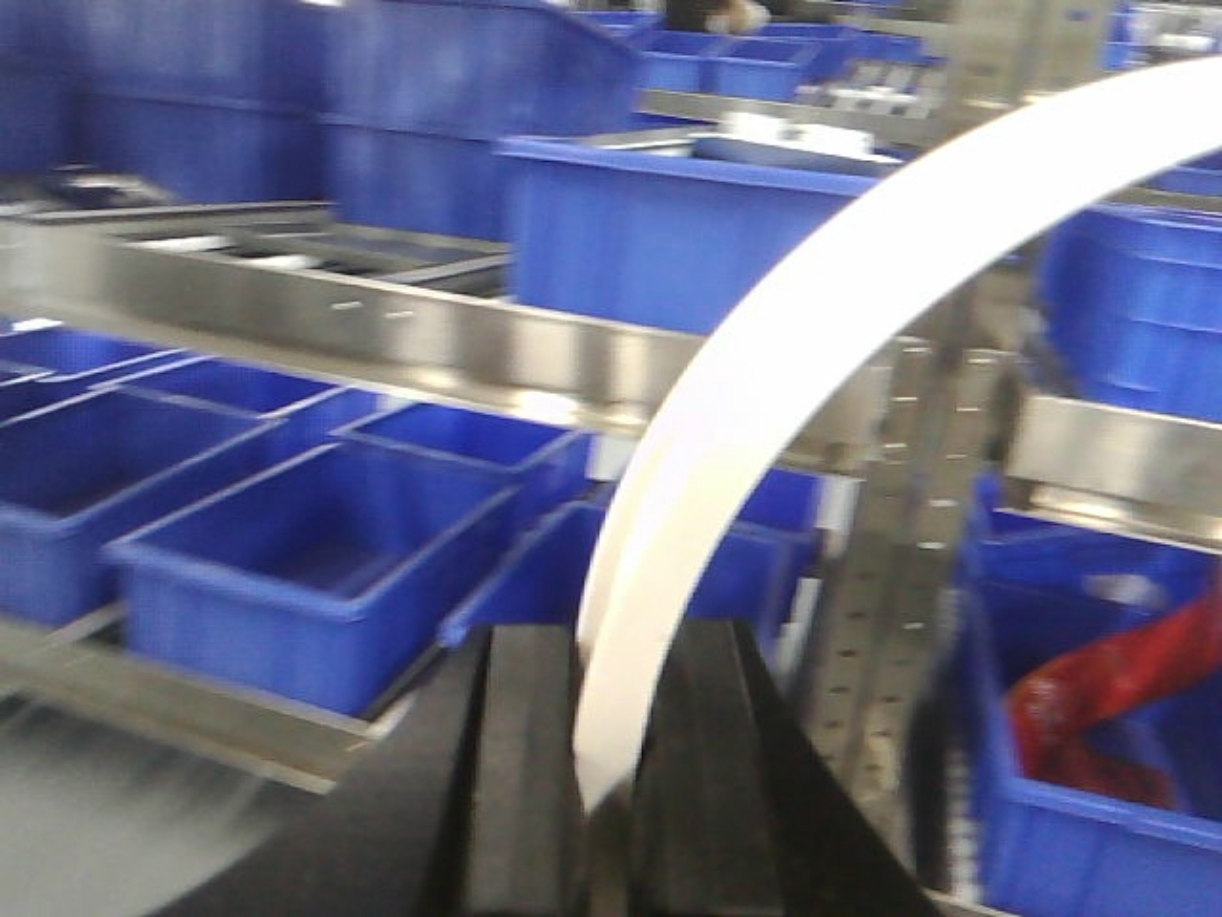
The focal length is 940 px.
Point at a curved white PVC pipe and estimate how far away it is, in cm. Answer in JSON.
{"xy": [802, 327], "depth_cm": 8.7}
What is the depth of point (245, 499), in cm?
122.4
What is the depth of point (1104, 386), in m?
0.85
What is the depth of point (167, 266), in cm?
102.4
